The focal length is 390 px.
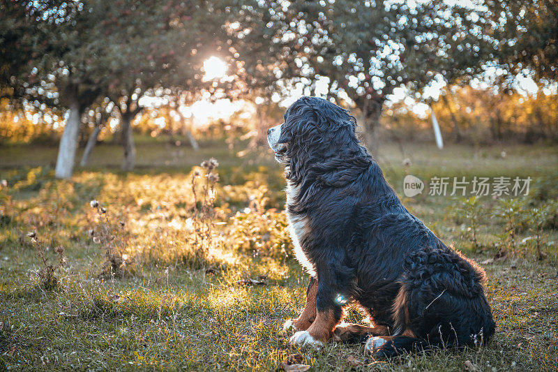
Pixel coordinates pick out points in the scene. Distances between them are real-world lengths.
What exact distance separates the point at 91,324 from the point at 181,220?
332cm

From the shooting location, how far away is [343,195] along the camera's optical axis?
294 cm

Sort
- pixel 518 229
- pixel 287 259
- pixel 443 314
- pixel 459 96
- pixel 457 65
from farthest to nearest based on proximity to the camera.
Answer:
pixel 459 96 > pixel 457 65 > pixel 518 229 > pixel 287 259 > pixel 443 314

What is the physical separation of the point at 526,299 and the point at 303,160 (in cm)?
267

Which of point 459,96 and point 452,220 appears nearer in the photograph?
point 452,220

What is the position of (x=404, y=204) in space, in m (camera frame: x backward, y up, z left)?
(-8.09, -0.38, -2.62)

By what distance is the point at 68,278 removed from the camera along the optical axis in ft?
12.6

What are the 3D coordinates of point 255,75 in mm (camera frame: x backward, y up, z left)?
(-9914, 2831, 596)

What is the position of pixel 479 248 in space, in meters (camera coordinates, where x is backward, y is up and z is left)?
(-5.33, -0.85, -2.75)

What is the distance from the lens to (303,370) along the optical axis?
258 centimetres

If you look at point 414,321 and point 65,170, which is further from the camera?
point 65,170

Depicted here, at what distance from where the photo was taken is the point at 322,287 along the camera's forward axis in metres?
2.84

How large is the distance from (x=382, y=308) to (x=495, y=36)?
8629mm

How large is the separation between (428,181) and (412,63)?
436cm

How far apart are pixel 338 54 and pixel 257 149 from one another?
3.55 m

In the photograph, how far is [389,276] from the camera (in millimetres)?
2791

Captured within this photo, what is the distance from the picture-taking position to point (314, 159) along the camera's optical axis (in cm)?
310

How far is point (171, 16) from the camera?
1070 cm

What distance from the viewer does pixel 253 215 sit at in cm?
522

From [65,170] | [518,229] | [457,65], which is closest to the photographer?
[518,229]

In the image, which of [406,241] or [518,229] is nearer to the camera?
[406,241]

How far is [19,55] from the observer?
11180 millimetres

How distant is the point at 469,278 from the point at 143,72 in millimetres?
10280
